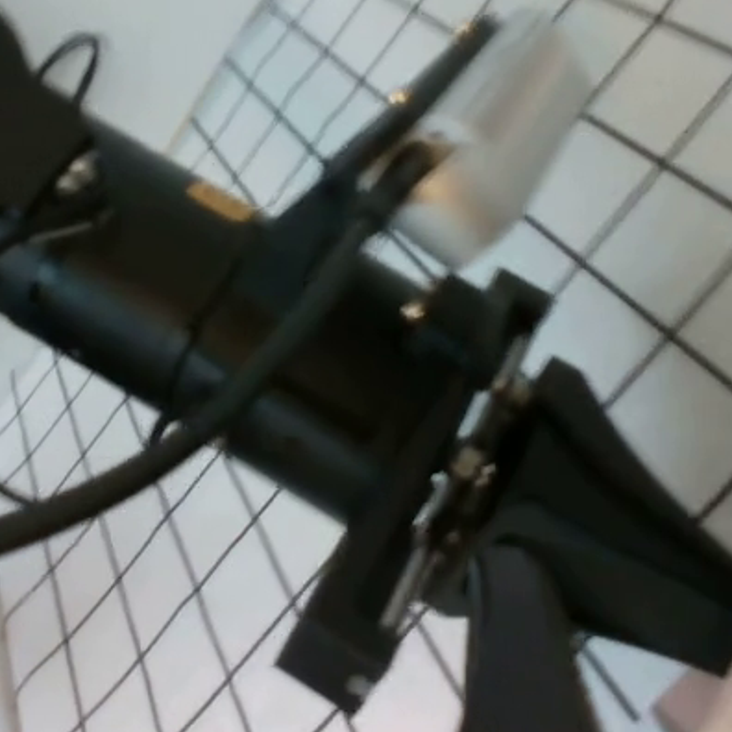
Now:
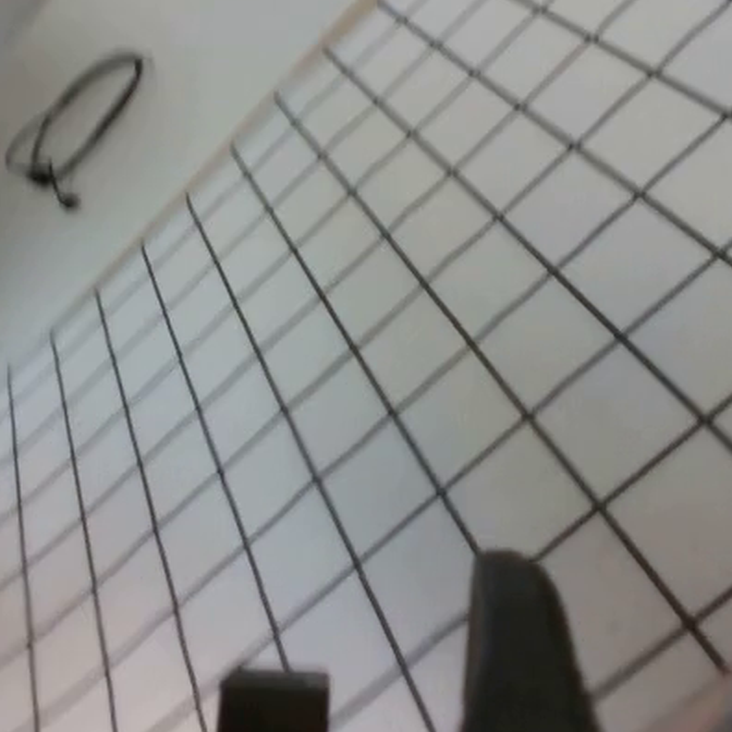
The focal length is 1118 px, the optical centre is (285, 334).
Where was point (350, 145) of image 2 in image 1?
[302, 99]
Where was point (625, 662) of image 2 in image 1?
hidden
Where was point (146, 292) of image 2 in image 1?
hidden
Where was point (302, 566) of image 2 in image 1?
[309, 532]
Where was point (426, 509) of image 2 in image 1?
hidden
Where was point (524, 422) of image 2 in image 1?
hidden
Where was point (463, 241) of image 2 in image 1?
hidden
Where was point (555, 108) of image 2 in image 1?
hidden
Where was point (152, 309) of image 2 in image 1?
hidden
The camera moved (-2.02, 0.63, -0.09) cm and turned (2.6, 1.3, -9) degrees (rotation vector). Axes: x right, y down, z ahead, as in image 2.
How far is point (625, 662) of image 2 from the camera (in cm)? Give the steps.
In image 1: hidden, so can't triangulate
Estimated depth: about 30.7 cm
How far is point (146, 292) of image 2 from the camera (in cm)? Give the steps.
In image 1: hidden, so can't triangulate
Estimated depth: about 62.4 cm
